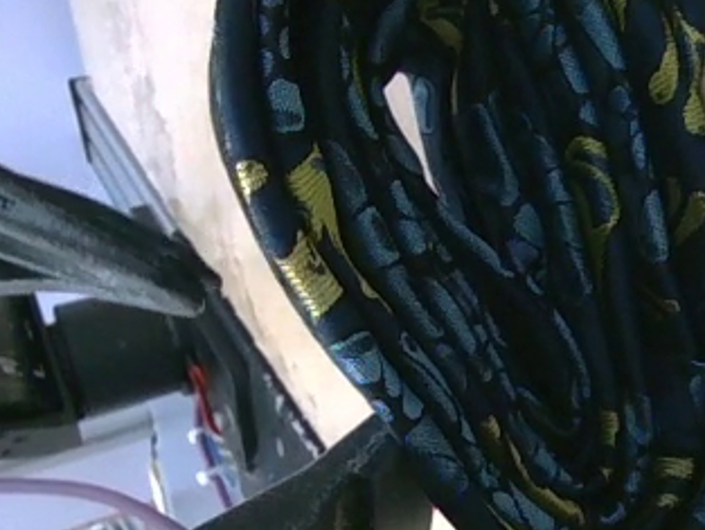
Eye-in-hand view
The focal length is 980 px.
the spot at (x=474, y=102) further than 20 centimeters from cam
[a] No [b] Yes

a

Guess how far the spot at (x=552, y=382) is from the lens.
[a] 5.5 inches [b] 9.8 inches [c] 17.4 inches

a

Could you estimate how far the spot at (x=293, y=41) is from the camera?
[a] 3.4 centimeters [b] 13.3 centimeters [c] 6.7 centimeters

b

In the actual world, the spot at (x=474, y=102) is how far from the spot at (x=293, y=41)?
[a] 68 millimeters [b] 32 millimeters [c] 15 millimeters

b

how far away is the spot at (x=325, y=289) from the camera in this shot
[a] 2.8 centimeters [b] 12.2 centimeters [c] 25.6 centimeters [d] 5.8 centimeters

b

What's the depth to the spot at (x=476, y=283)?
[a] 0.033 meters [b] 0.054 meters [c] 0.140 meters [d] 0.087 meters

c

